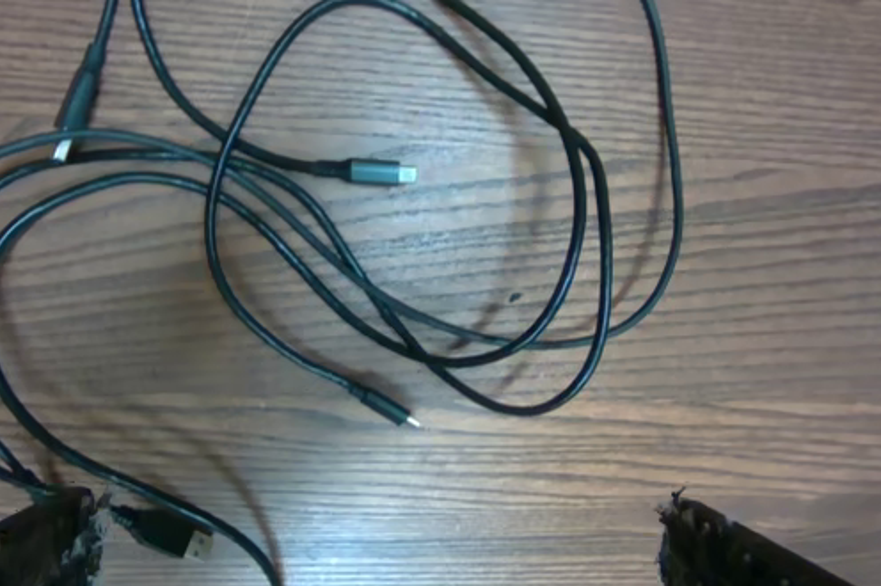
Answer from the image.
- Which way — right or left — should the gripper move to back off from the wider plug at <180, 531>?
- Right
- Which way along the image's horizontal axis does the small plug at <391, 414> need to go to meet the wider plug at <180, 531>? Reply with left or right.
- Left
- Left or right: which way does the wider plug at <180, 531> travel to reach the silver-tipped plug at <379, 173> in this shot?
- Right
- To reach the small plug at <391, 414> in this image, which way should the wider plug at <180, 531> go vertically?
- Up
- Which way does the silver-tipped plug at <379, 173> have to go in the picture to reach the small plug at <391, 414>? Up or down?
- Down
